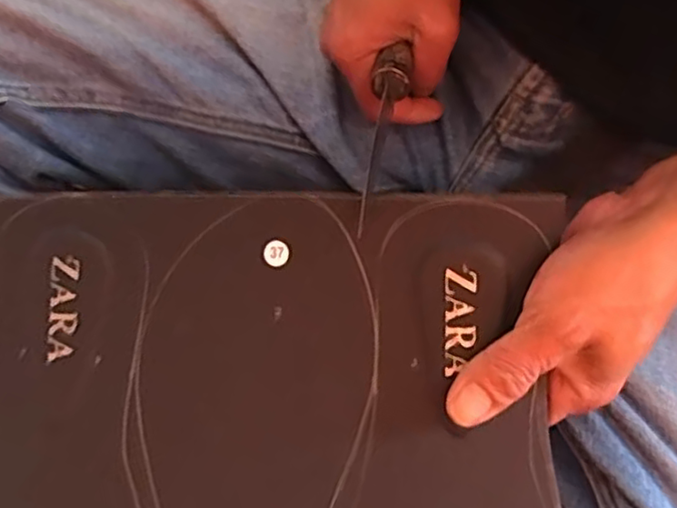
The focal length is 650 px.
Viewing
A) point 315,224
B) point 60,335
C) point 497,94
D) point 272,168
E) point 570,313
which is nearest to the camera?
point 570,313

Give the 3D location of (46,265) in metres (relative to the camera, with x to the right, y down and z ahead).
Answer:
(-0.123, 0.004, 0.310)

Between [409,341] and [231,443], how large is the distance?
0.09 metres

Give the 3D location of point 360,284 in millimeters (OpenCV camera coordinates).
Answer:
(11, 12, 275)

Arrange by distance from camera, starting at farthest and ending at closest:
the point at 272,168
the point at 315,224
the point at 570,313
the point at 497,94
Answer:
the point at 272,168, the point at 497,94, the point at 315,224, the point at 570,313

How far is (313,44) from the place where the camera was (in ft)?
1.31

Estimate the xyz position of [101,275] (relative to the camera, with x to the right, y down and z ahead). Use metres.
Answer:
(-0.099, 0.008, 0.305)

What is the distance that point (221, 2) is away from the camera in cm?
38.7

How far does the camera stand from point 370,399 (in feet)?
0.92

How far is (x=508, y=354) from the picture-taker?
252 millimetres

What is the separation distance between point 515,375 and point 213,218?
0.465 feet

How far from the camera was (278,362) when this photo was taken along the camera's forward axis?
285 mm

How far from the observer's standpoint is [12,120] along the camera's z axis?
14.07 inches

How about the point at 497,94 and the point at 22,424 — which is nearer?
the point at 22,424

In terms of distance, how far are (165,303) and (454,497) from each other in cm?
14.7

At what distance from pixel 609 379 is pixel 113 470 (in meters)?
0.21

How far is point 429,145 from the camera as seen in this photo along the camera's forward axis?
384 millimetres

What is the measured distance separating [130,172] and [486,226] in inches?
9.04

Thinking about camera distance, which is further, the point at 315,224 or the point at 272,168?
the point at 272,168

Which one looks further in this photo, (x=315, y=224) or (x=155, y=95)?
(x=155, y=95)

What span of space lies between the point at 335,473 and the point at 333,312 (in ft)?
0.22

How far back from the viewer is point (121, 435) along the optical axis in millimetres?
302

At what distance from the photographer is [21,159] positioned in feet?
1.18
